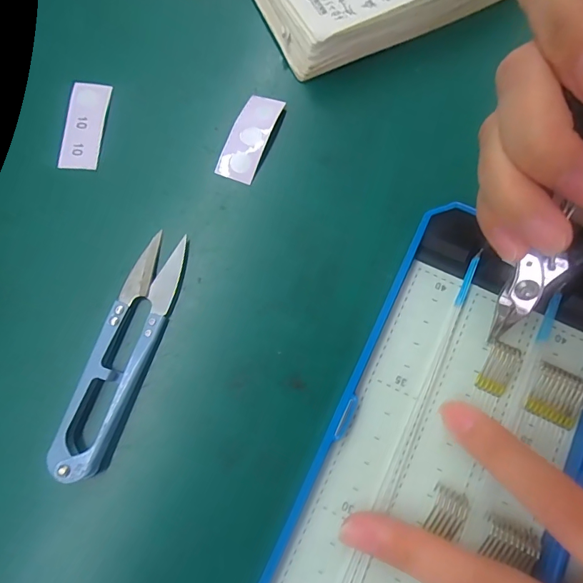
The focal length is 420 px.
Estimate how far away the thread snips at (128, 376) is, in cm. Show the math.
Edges: (184, 236), (75, 482)
True span ≈ 10.9 cm
Span in the image = sqrt((184 - 75)^2 + (482 - 236)^2) = 269 px
Depth = focal length * true span / span in the image = 420 * 10.9 / 269 = 17.0 cm
